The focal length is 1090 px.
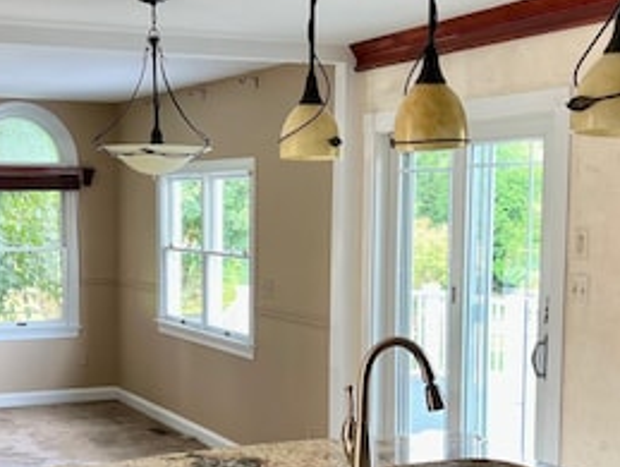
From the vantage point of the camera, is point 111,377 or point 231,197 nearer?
point 231,197

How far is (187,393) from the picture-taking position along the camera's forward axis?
774 cm

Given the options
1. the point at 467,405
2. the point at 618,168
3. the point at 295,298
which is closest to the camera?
the point at 618,168

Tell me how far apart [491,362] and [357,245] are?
1180mm

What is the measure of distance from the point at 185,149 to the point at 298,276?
2.11m

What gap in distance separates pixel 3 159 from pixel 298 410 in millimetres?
3686

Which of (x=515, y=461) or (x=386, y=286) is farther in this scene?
(x=386, y=286)

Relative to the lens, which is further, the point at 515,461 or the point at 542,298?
the point at 542,298

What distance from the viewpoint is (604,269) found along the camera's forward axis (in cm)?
424

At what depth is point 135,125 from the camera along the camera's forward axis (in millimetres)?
8569

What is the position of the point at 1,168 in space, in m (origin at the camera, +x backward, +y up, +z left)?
(-8.52, 0.51, 2.44)

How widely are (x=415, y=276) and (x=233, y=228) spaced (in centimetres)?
212

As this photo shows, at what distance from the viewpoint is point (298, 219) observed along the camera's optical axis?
623 cm

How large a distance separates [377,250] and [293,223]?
0.80m

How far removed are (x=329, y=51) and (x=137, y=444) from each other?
3.14 m

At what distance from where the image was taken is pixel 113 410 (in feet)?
28.1

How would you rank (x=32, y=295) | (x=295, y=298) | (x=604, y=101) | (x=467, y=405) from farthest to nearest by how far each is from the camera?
(x=32, y=295), (x=295, y=298), (x=467, y=405), (x=604, y=101)

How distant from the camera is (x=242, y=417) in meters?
6.93

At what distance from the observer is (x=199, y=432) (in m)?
7.54

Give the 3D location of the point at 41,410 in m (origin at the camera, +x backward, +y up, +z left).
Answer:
(-8.55, -1.42, 2.15)

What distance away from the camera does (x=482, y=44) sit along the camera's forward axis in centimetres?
488

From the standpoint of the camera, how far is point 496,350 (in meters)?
4.83

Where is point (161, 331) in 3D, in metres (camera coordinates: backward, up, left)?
(-8.15, -0.74, 1.12)
